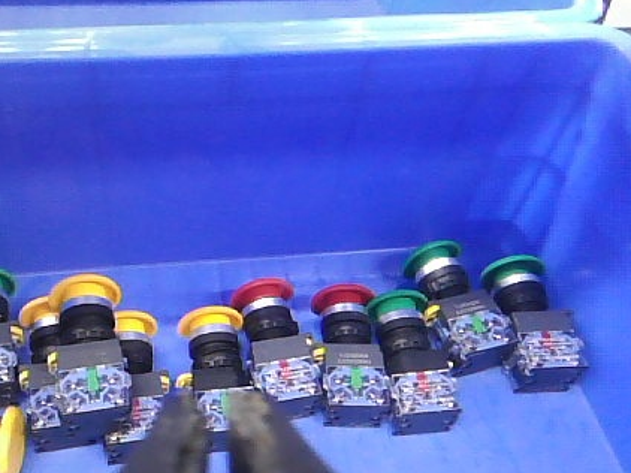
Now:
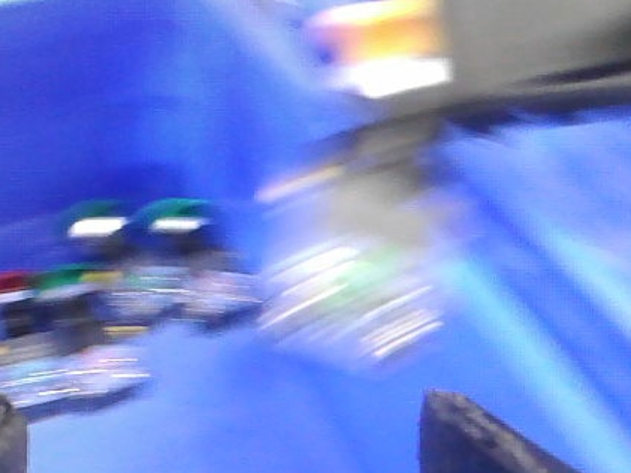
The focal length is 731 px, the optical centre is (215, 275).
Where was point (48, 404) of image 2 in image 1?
[367, 411]
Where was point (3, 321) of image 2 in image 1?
[340, 328]
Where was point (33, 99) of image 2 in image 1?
[411, 137]
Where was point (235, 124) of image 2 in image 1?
[597, 190]
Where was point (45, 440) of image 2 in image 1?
[354, 445]
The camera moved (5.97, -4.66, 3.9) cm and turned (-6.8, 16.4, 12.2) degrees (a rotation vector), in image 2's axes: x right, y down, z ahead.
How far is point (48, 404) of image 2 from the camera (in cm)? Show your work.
In image 1: (367, 411)
Lens distortion: small
Without the rotation = (367, 411) rotated by (6.8, -16.4, -12.2) degrees = (172, 309)
Parallax in x = 172 - 48 = 124 px
Pixels from centre = 172 - 215 = -43 px
Depth = (focal length × move right - pixels from centre × move ahead) / parallax = (731 × 5.97 - (-43) × 3.9) / 124 = (4364.07 - (-167.7)) / 124 = 4531.77 / 124 = 36.5 cm
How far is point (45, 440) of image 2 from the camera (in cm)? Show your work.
In image 1: (354, 445)
Lens distortion: small
Without the rotation = (354, 445) rotated by (6.8, -16.4, -12.2) degrees = (166, 344)
Parallax in x = 166 - 45 = 121 px
Pixels from centre = 166 - 215 = -49 px
Depth = (focal length × move right - pixels from centre × move ahead) / parallax = (731 × 5.97 - (-49) × 3.9) / 121 = (4364.07 - (-191.1)) / 121 = 4555.17 / 121 = 37.6 cm
